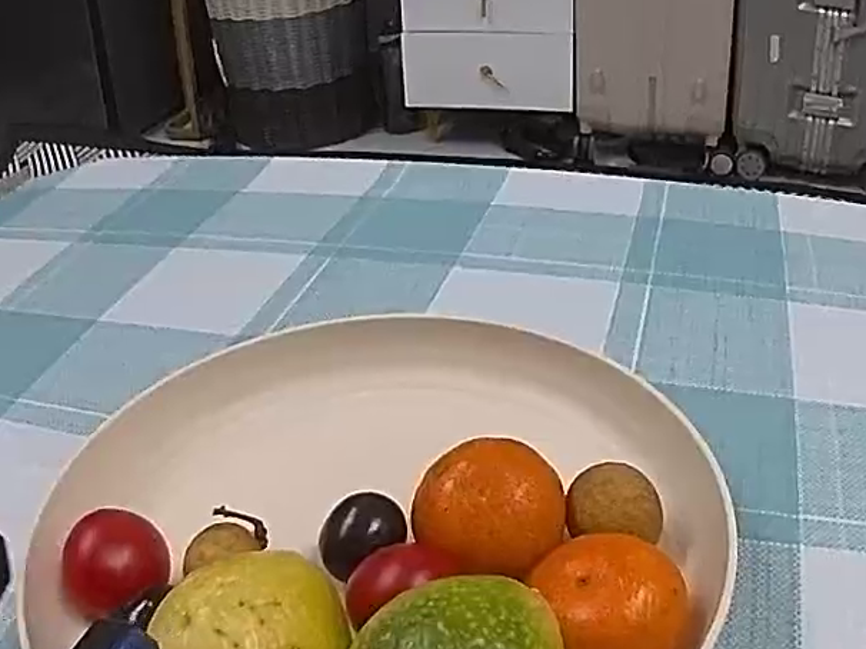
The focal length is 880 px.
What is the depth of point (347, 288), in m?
0.384
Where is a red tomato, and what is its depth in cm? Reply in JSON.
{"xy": [113, 555], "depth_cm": 21.1}
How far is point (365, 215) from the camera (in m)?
0.445
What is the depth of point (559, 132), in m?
1.716
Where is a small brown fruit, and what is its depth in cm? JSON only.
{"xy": [613, 498], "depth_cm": 22.7}
